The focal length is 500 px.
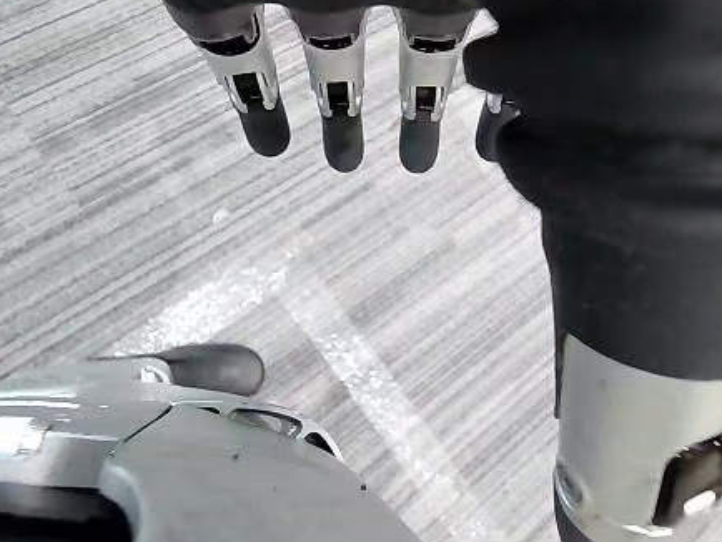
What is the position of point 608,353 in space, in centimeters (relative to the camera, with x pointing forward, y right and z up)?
(7.2, 3.7, -1.2)

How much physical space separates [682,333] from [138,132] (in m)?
0.601

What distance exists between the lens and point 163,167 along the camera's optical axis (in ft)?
1.870

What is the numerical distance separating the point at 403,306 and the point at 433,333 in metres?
0.050

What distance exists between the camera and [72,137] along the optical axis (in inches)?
21.92

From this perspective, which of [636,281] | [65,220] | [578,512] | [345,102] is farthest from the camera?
[65,220]

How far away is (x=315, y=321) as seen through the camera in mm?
579

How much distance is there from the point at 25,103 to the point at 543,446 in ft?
2.288

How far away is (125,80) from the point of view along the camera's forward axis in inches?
22.67

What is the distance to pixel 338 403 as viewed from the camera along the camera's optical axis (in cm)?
57.2

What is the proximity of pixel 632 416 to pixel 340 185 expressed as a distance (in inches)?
21.74

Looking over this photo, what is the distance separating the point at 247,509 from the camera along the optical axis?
104 millimetres

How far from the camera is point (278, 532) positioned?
0.320ft

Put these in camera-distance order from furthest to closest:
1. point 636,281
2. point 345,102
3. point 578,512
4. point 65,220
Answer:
point 65,220
point 345,102
point 578,512
point 636,281

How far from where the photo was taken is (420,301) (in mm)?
608

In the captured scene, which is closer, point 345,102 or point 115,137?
point 345,102

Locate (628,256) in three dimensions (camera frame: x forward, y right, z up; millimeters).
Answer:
(62, 34, 2)

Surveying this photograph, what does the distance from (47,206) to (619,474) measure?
59.5cm

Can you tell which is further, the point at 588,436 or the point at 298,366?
the point at 298,366

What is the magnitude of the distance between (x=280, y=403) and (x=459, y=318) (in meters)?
0.236

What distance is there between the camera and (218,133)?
1.926ft

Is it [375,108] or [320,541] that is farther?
[375,108]

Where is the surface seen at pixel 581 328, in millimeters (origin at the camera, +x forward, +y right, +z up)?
(74, 33, -9)
